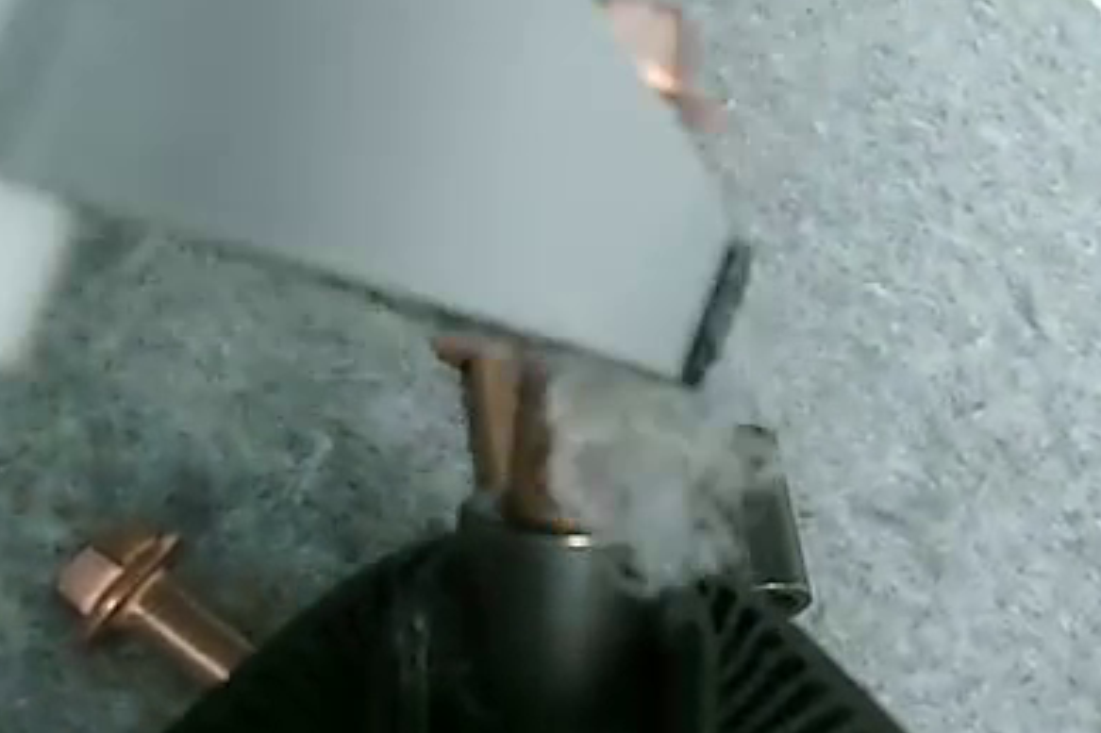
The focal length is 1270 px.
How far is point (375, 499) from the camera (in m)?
0.21
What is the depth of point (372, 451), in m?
0.21
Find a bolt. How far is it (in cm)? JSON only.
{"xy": [117, 584], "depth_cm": 17.0}
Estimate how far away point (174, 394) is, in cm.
20.0
